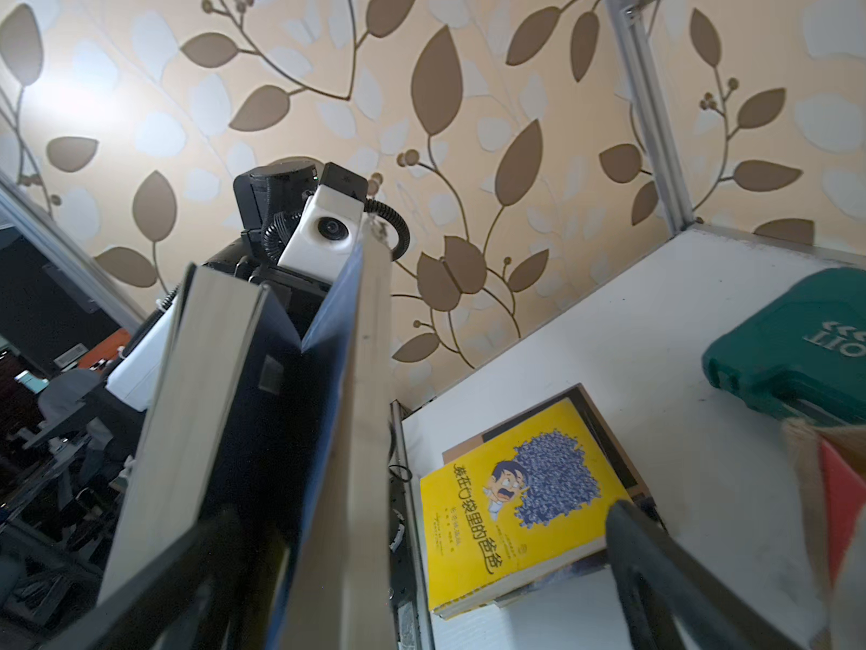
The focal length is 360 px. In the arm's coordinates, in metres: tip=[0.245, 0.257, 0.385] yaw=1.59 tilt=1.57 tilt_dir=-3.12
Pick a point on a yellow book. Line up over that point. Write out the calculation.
Yellow book: at (519, 502)
Going straight down, the gripper lands at: (417, 525)
Error right in the picture ≈ -0.037 m, after correcting for the viewing angle (in raw pixels, the point is right of the landing spot)
Error up in the picture ≈ 0.203 m
Picture right, in the arm's axes = (cos(yaw), sin(yaw)) = (cos(1.59), sin(1.59)) = (-0.019, 1.000)
Picture up, in the arm's axes = (-sin(yaw), cos(yaw)) = (-1.000, -0.019)
Move = error right × picture right + error up × picture up = -0.037 × (-0.019, 1.000) + 0.203 × (-1.000, -0.019) = (-0.202, -0.041) m
New position = tip + move = (0.245, 0.257) + (-0.202, -0.041) = (0.043, 0.216) m
Distance to move = √((-0.202)² + (-0.041)²) = 0.206 m
Lined up before moving (within 0.02 m)? 0.206 ≥ 0.02, so no
